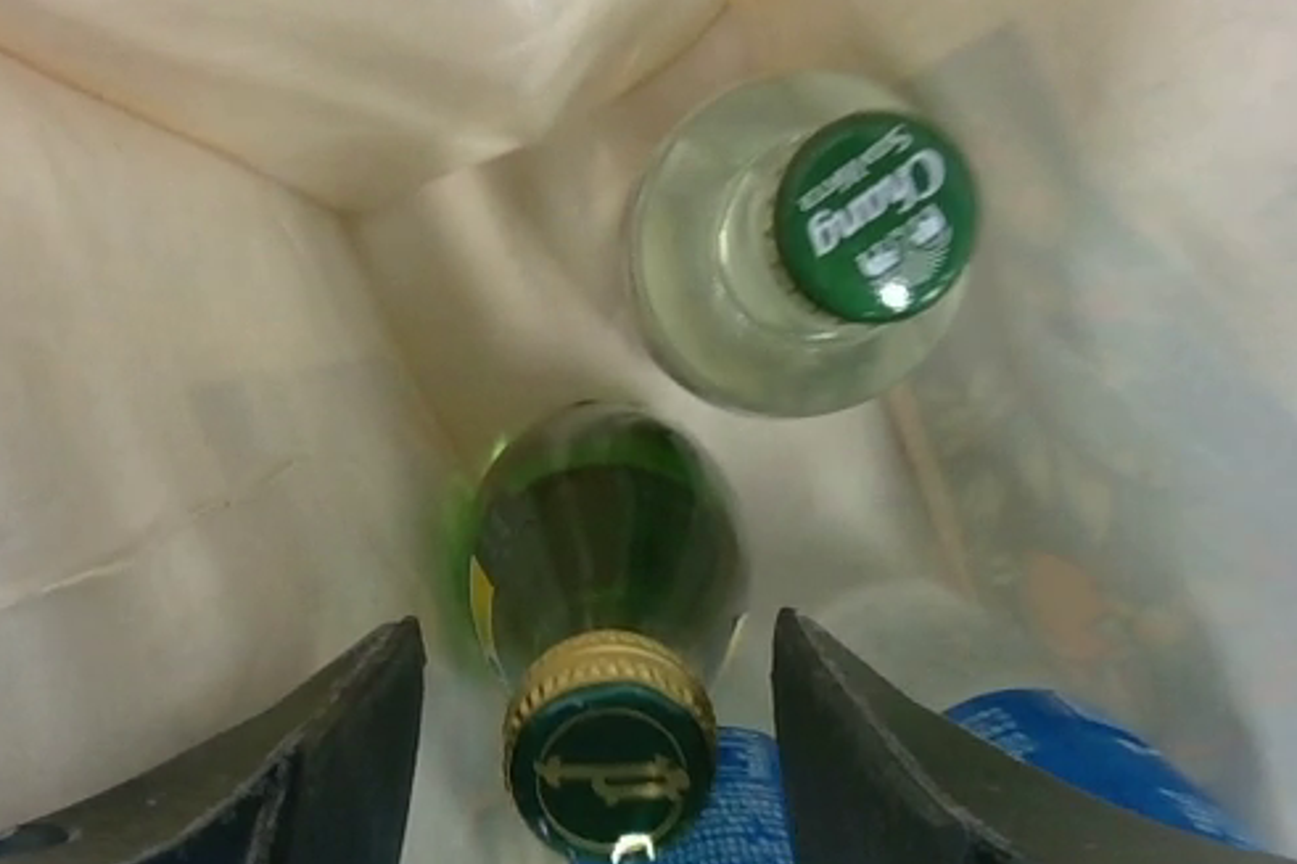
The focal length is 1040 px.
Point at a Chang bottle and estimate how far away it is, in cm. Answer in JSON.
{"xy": [804, 215], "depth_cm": 13.2}
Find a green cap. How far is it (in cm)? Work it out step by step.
Position in the image: (873, 215)
Opposite edges: (875, 112), (875, 321)
Size in pixels = 321 - 112 = 209 px
Actual size ≈ 2.6 cm
Depth = focal length * actual size / size in pixels = 1040 * 2.6 / 209 = 12.9 cm
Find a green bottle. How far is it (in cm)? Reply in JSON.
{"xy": [603, 572], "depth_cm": 16.6}
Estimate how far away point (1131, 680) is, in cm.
22.7
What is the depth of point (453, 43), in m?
0.120
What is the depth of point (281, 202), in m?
0.228
